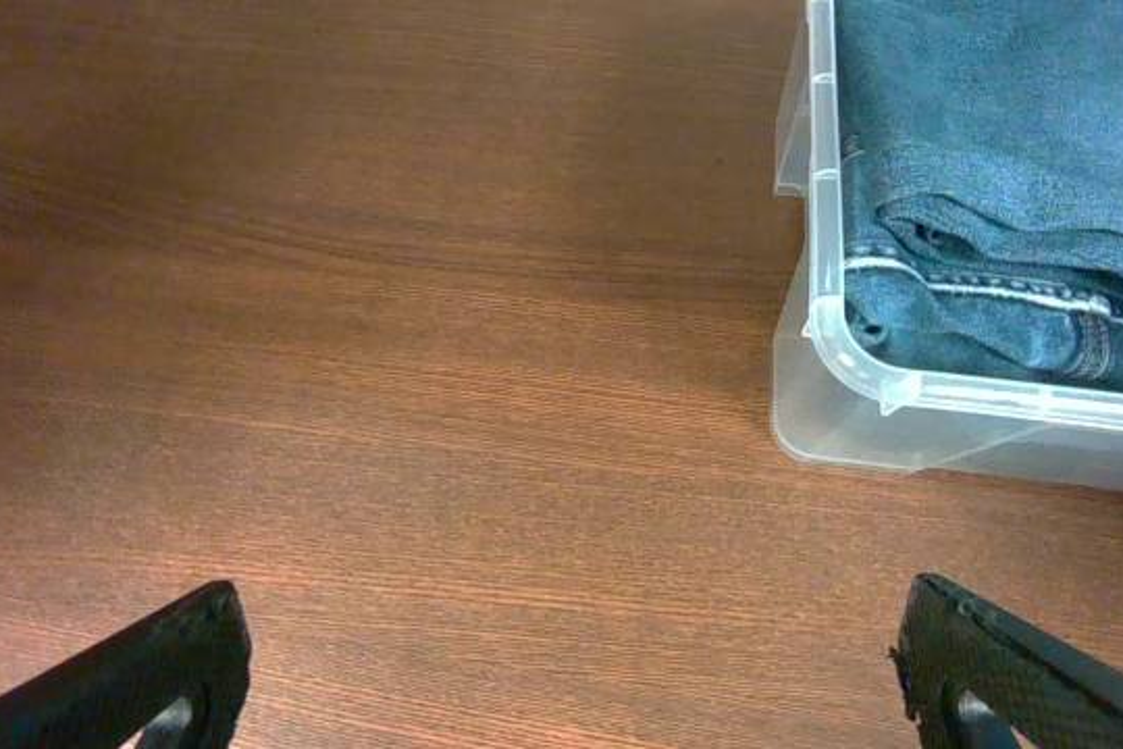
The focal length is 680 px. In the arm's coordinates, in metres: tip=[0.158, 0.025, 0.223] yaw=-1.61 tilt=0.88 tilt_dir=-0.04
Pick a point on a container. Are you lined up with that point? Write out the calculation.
Container: pixel (1028, 427)
Where the gripper would land if lowered straight down: (577, 661)
Error right in the picture ≈ 0.166 m
Error up in the picture ≈ 0.077 m
Picture right, in the arm's axes = (cos(yaw), sin(yaw)) = (cos(-1.61), sin(-1.61)) = (-0.039, -0.999)
Picture up, in the arm's axes = (-sin(yaw), cos(yaw)) = (0.999, -0.039)
Move = error right × picture right + error up × picture up = 0.166 × (-0.039, -0.999) + 0.077 × (0.999, -0.039) = (0.070, -0.169) m
New position = tip + move = (0.158, 0.025) + (0.070, -0.169) = (0.228, -0.144) m
Length of the move = √(0.070² + (-0.169)²) = 0.183 m
Lined up (within 0.02 m)? 0.183 ≥ 0.02, so no
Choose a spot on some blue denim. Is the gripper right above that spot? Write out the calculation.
Blue denim: pixel (1042, 159)
Where the gripper would land if lowered straight down: (577, 661)
Error right in the picture ≈ 0.185 m
Error up in the picture ≈ 0.181 m
Picture right, in the arm's axes = (cos(yaw), sin(yaw)) = (cos(-1.61), sin(-1.61)) = (-0.039, -0.999)
Picture up, in the arm's axes = (-sin(yaw), cos(yaw)) = (0.999, -0.039)
Move = error right × picture right + error up × picture up = 0.185 × (-0.039, -0.999) + 0.181 × (0.999, -0.039) = (0.174, -0.192) m
New position = tip + move = (0.158, 0.025) + (0.174, -0.192) = (0.332, -0.167) m
Length of the move = √(0.174² + (-0.192)²) = 0.259 m
Lined up (within 0.02 m)? 0.259 ≥ 0.02, so no
